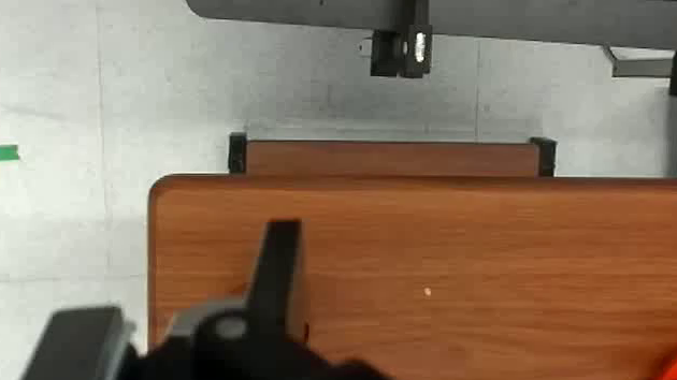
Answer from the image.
### Am I right that the table at (443, 259) is closer to the camera than point (139, 43), or not? Return JSON.
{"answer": true}

### What is the distance between the camera and point (13, 15) in cm? A rough figure will do. Return JSON.
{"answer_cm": 122}

### In the actual world, point (243, 93) is how far from point (458, 84) in cm? A rough figure will do. Return JSON.
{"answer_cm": 35}

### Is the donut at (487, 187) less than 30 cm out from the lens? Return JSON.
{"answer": null}

